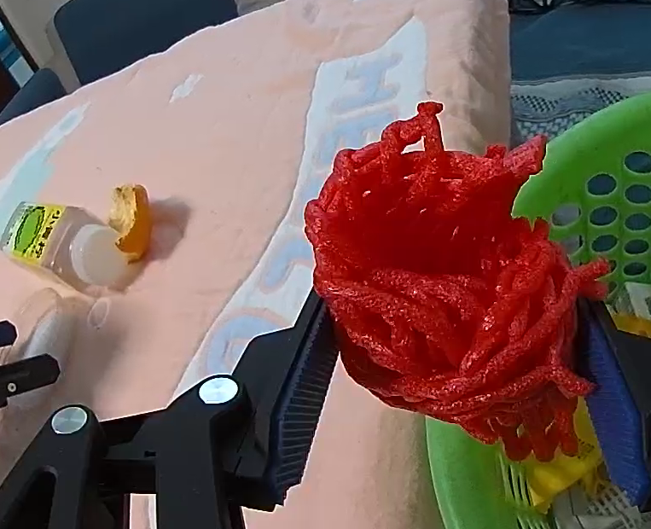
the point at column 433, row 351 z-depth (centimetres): 10.0
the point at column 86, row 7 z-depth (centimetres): 148.6
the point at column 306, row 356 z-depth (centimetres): 9.6
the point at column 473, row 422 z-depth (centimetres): 10.9
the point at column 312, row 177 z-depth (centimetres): 32.0
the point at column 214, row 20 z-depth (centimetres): 133.5
